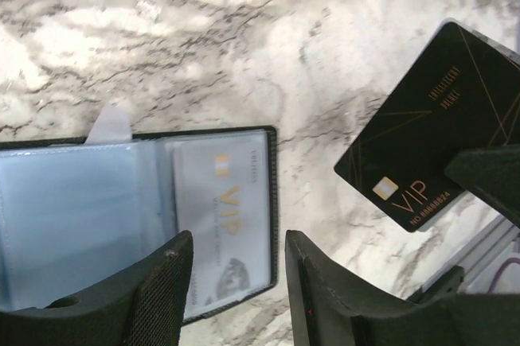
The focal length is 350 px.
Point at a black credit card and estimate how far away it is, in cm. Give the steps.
Position in the image: (469, 101)
Opposite edges: (389, 217), (512, 55)
Size in the image = sqrt((512 - 389)^2 + (217 - 55)^2) = 203 px
Actual size ≈ 8.6 cm
Depth = focal length * actual size / size in the image = 350 * 8.6 / 203 = 14.8 cm
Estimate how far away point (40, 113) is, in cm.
13.4
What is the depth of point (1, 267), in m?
0.125
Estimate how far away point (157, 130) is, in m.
0.165
